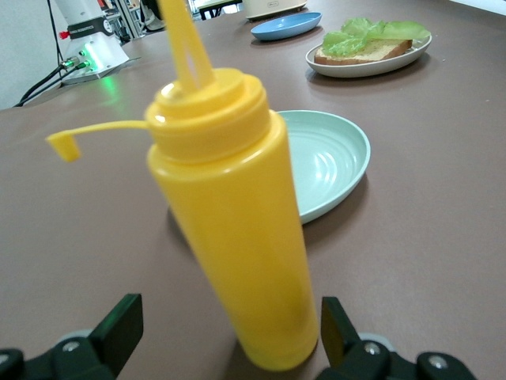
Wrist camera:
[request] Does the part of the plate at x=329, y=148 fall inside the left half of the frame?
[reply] No
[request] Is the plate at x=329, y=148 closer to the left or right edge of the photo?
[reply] Right
